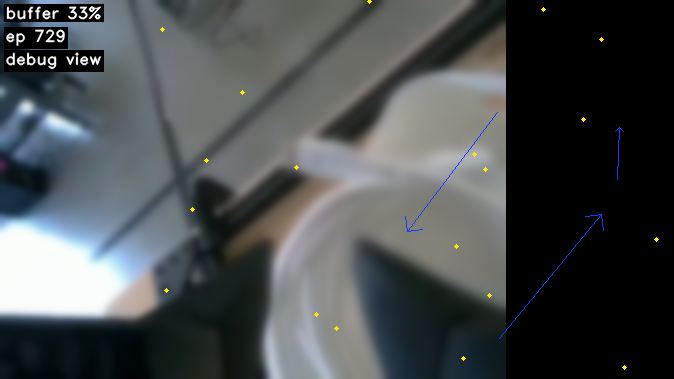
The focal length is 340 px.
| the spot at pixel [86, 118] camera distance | 2.5 m |
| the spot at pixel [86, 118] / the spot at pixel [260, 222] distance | 2.5 m |
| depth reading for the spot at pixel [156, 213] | 1.6 m |
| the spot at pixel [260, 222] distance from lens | 0.4 m |
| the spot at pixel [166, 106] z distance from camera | 2.0 m |
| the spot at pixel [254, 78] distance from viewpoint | 1.7 m |
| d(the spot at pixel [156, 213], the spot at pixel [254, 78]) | 0.8 m |
